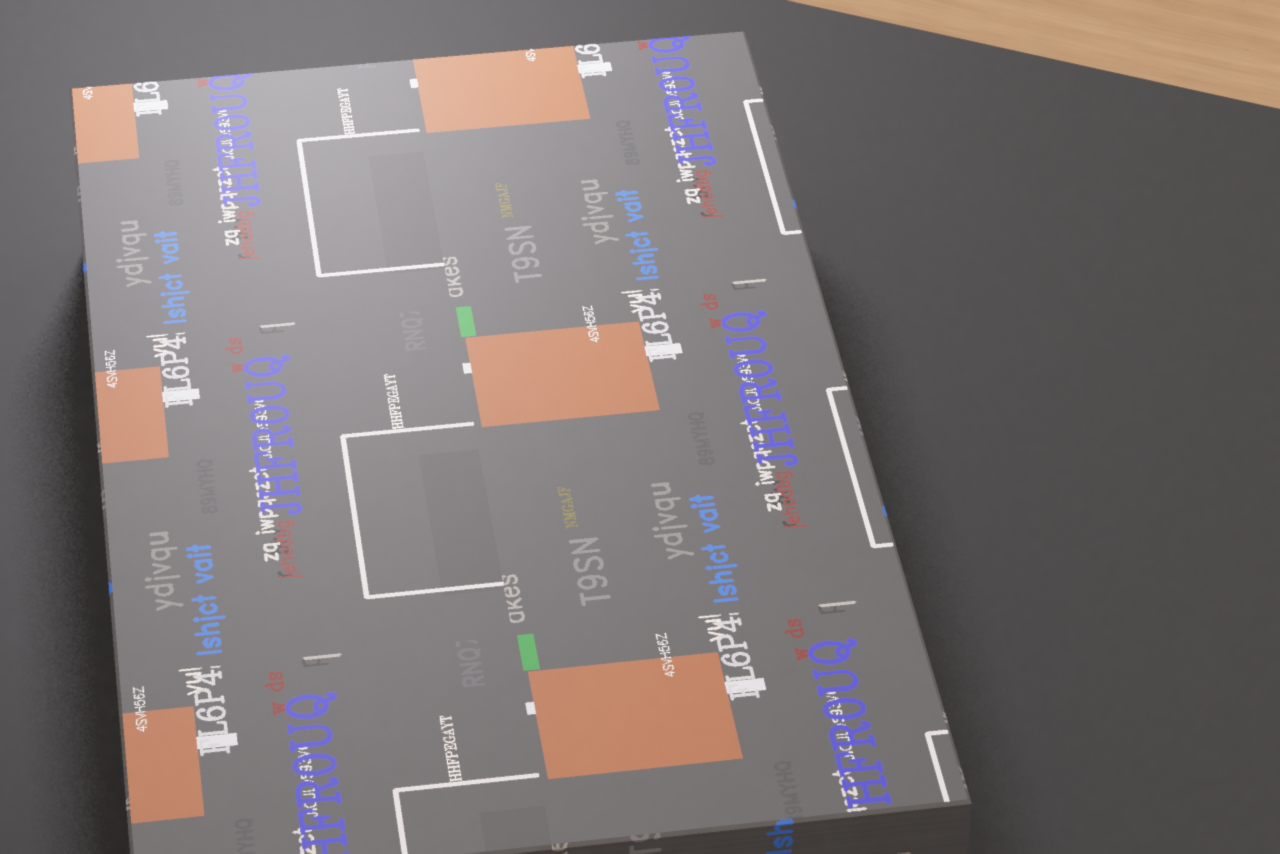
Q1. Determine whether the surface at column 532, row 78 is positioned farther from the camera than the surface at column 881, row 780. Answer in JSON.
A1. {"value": true}

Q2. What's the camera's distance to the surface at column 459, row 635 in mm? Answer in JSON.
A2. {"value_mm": 949}

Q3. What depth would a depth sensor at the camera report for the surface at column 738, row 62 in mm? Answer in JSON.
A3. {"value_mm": 1119}

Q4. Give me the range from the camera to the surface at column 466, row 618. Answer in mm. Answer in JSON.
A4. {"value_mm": 953}

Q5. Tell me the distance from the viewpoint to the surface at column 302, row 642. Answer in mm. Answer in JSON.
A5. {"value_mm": 947}

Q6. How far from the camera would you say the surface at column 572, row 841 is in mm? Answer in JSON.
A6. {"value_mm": 900}

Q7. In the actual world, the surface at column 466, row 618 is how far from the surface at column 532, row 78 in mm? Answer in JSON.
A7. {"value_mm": 213}

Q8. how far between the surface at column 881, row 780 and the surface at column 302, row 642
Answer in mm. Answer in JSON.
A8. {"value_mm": 139}

